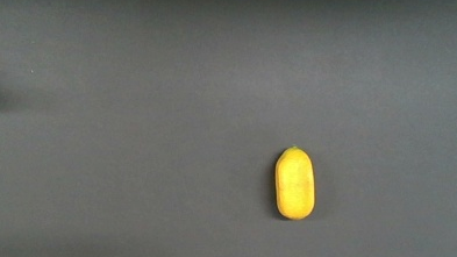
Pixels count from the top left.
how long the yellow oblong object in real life approx. 86 millimetres
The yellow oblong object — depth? approx. 523 millimetres
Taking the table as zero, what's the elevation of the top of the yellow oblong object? approx. 51 millimetres
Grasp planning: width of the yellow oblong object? approx. 43 millimetres
